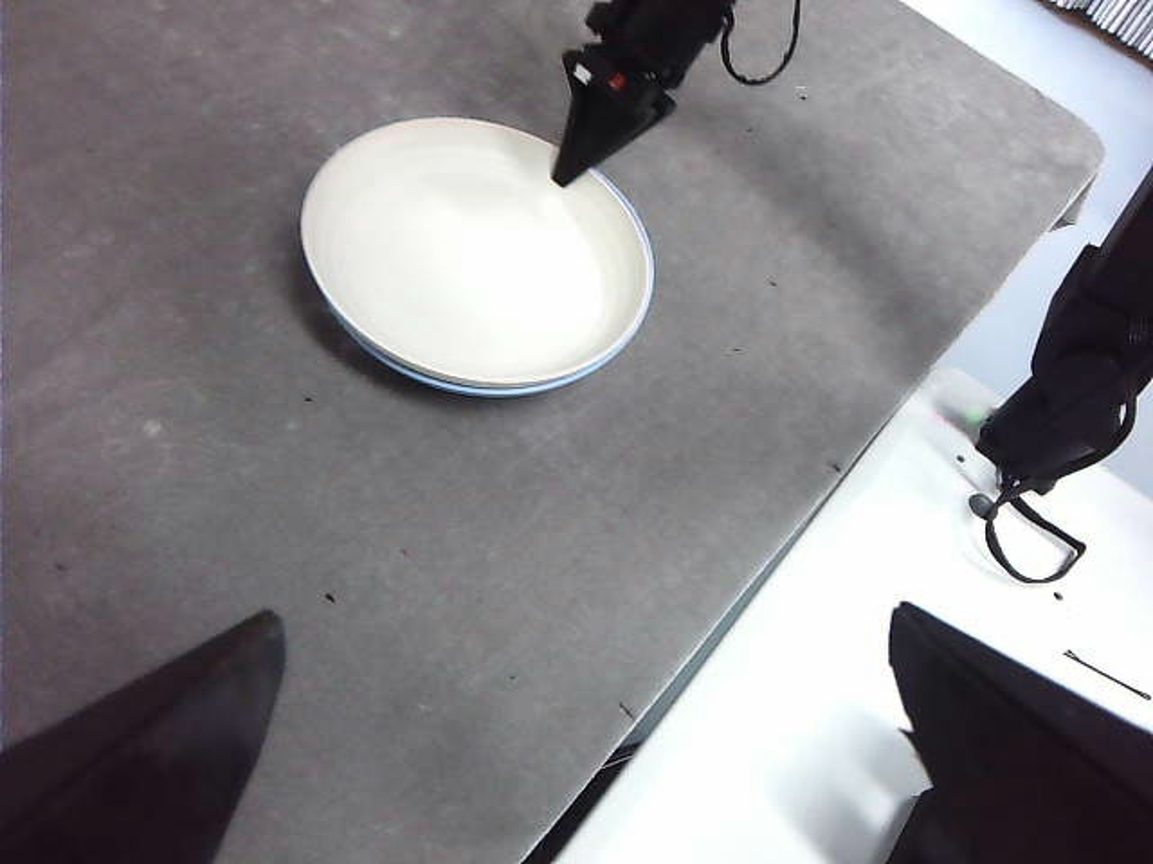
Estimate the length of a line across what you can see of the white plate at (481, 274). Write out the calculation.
True size ~ 21.7 cm
Opposite edges: (305, 199), (646, 309)
Apparent size = sqrt((646 - 305)**2 + (309 - 199)**2) = 358 px
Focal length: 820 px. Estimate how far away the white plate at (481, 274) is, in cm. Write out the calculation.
Depth = focal length * true size / apparent size = 820 * 21.7 / 358 = 49.7 cm
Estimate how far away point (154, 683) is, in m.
0.10
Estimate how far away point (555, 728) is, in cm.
40.1
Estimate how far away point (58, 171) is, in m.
0.52
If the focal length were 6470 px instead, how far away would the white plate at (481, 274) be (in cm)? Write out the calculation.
Depth = focal length * true size / apparent size = 6470 * 21.7 / 358 = 392.2 cm
